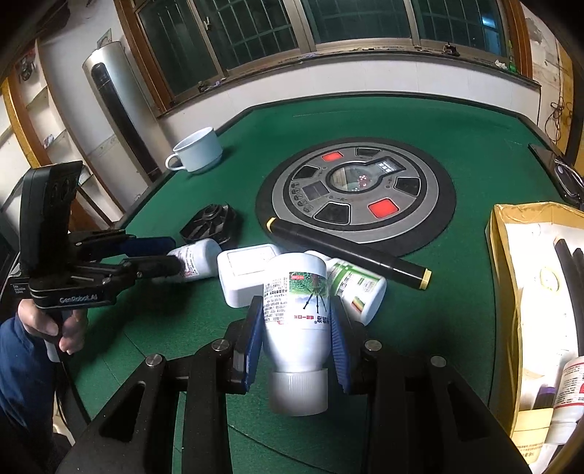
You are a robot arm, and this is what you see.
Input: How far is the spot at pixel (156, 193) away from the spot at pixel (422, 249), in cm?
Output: ~47.4 cm
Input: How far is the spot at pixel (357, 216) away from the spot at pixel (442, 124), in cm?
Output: ~29.5 cm
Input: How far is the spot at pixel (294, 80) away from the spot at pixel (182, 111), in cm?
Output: ~93.6 cm
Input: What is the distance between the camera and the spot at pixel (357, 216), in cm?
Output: ~20.1 cm
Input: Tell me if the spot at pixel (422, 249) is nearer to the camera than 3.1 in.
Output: nope
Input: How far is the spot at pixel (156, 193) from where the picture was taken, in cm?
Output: ~40.2 cm
